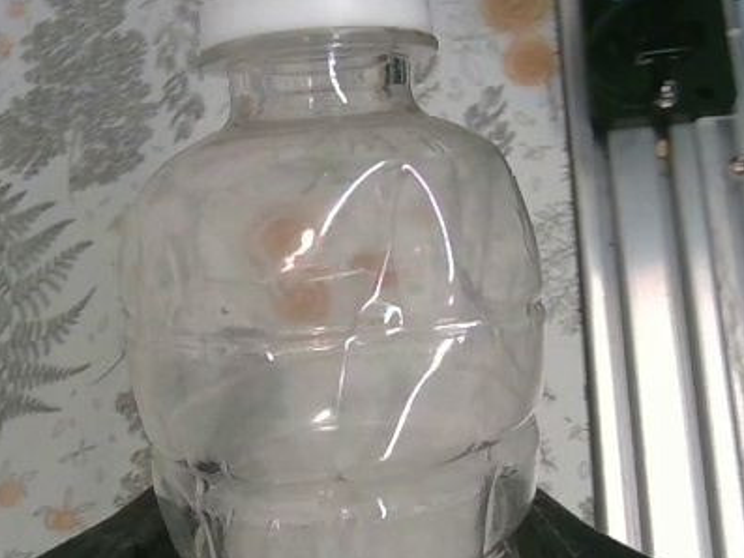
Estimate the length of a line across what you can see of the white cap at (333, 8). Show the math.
True span ~ 2.8 cm
Edge pixels: (201, 20), (425, 1)
Span in pixels = sqrt((425 - 201)**2 + (20 - 1)**2) = 225 px
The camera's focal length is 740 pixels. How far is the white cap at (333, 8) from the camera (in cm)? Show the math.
Distance = focal length * true span / span in pixels = 740 * 2.8 / 225 = 9.2 cm
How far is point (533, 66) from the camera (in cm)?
39.2
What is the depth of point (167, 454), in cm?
9.8
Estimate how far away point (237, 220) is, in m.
0.090
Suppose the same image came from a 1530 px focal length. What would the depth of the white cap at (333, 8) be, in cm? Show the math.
Distance = focal length * true span / span in pixels = 1530 * 2.8 / 225 = 19.0 cm
